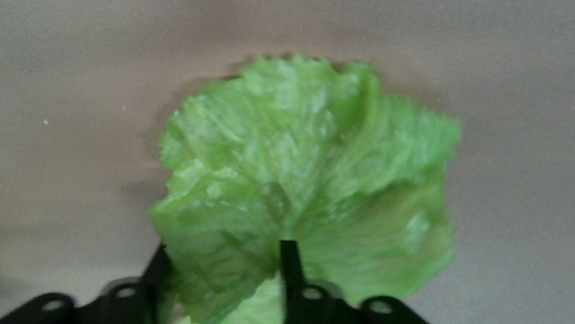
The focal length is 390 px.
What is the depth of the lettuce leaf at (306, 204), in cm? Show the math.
Real size ≈ 10.7 cm
Edges: (150, 208), (444, 201)
Apparent size = √((444 - 150)² + (208 - 201)²) = 294 px
Depth = focal length × real size / apparent size = 390 × 10.7 / 294 = 14.2 cm
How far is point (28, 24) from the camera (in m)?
0.13
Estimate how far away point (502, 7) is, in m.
0.13
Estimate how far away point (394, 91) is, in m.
0.14
